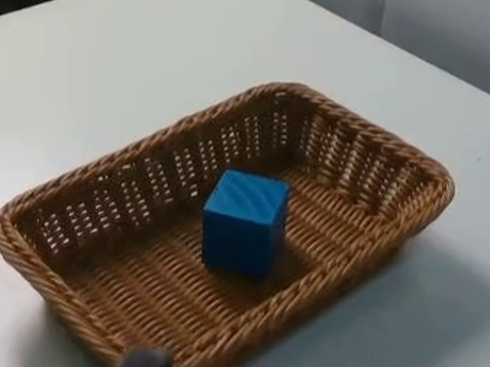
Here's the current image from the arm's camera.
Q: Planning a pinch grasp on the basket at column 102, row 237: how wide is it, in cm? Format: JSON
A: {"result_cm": 17.9}
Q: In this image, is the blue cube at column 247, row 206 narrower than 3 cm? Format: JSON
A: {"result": false}
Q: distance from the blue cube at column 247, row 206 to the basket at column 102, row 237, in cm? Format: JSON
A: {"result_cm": 11.7}
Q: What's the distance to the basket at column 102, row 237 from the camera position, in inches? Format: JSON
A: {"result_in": 25.7}
